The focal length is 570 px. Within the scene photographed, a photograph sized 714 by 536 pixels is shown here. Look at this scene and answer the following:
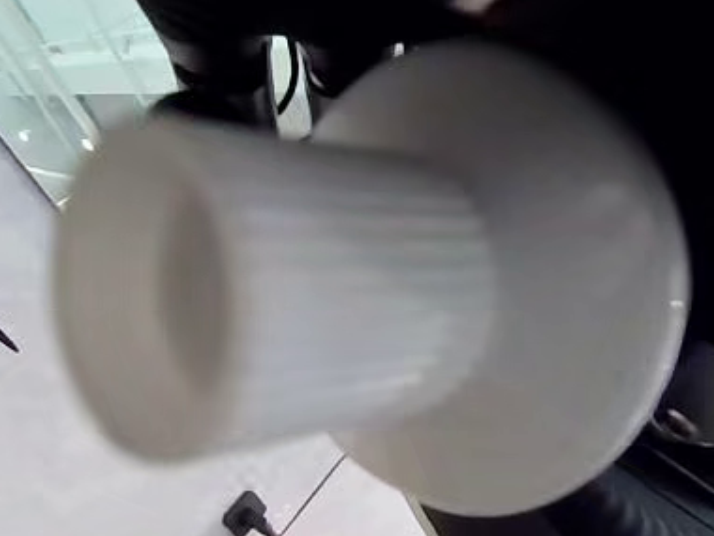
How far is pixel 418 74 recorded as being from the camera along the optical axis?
0.068 meters

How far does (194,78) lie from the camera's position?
86 mm

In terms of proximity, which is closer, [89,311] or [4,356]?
[89,311]

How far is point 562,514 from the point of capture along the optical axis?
8.4cm

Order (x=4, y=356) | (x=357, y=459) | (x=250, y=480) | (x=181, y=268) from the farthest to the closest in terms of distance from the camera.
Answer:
1. (x=250, y=480)
2. (x=4, y=356)
3. (x=357, y=459)
4. (x=181, y=268)

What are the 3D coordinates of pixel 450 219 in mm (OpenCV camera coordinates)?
(10, -5, 60)

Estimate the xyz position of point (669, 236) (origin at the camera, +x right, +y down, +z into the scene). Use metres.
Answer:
(0.032, -0.003, 0.055)

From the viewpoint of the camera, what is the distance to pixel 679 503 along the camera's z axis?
0.083 metres

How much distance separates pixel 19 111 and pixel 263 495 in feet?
1.853

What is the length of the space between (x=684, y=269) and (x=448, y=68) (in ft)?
0.111

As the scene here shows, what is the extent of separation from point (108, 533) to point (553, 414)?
74.4 cm

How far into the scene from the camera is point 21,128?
54.4cm

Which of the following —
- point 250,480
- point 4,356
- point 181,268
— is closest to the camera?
point 181,268

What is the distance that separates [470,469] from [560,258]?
0.028m

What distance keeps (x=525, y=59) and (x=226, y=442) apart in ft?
0.159

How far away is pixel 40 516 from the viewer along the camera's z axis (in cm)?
61.8

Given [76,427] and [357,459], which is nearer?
[357,459]

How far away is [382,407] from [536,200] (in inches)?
1.10

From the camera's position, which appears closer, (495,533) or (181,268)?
(181,268)

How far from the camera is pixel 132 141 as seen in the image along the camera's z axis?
0.056 meters

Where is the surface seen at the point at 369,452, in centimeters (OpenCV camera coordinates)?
(0.2, 2.4, 7.1)

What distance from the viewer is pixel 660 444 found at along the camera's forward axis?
0.087 m

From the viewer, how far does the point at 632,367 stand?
0.058 m
